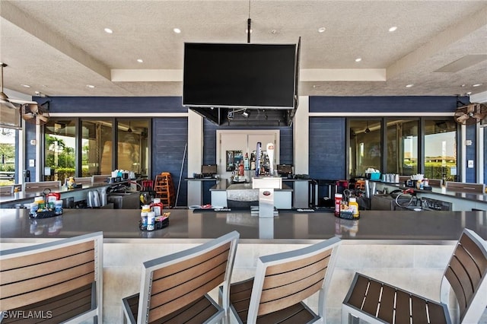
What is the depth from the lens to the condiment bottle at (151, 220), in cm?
155.9
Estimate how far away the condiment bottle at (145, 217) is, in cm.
157.0
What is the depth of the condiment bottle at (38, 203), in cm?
190.9
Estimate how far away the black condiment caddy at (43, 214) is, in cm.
185.8
